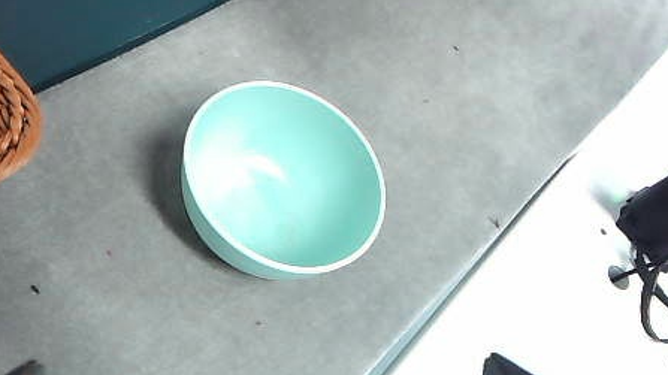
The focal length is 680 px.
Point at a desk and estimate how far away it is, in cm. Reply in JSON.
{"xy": [435, 50], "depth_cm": 55.4}
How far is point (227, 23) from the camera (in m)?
0.481
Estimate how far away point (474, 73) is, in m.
0.559
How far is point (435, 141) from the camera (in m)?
0.507
